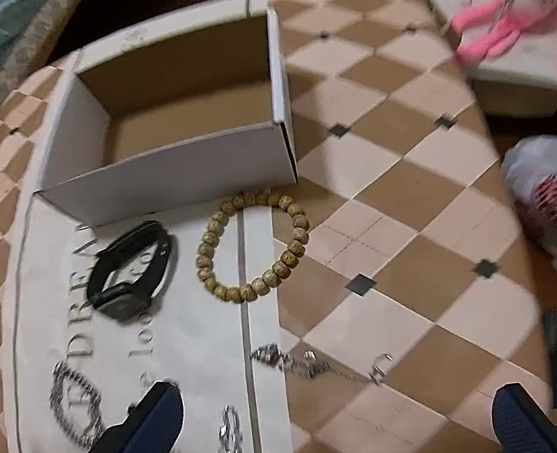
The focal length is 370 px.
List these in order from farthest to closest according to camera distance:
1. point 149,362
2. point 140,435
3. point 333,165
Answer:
point 333,165 > point 149,362 > point 140,435

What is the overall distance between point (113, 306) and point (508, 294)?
261 mm

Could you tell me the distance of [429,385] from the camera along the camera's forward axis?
0.194 metres

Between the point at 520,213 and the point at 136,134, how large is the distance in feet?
2.091

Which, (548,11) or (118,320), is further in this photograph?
(548,11)

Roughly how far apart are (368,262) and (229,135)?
4.53 inches

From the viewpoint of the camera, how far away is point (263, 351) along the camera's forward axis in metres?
0.223

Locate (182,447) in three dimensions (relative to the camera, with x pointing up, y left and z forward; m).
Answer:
(-0.139, 0.068, 0.208)

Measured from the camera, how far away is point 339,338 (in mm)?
217

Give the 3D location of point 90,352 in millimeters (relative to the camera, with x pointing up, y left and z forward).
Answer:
(-87, 145, 246)

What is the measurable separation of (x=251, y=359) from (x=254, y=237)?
0.080m

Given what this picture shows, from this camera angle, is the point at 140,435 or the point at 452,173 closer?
the point at 140,435

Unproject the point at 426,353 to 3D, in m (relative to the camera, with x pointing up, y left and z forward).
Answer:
(-0.075, -0.088, 0.202)

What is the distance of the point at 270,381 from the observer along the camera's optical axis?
0.704 feet

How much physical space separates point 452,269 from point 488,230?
0.039m

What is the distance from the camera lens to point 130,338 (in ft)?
0.800

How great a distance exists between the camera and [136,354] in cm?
23.8

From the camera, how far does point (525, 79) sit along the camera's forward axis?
1.864ft

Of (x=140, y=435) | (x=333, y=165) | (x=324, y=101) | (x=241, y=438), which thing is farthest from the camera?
(x=324, y=101)

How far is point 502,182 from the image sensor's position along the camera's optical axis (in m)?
0.237

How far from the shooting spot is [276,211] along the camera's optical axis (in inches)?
10.18

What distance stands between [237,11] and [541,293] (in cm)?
68.9

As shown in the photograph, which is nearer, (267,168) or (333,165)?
(267,168)
